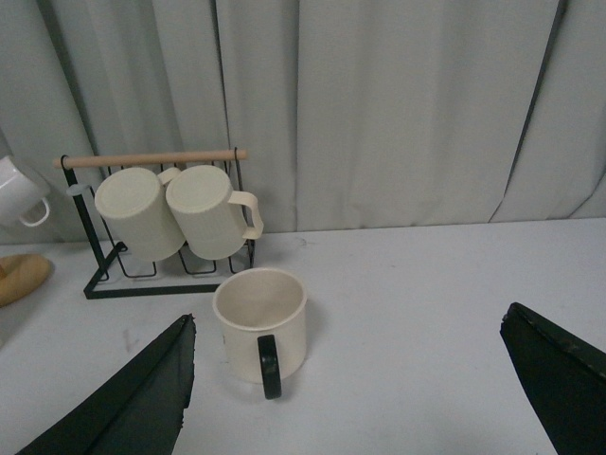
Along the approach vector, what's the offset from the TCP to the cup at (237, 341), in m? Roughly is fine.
0.18 m
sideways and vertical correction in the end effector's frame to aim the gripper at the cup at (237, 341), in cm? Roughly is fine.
7 cm to the left, 20 cm down
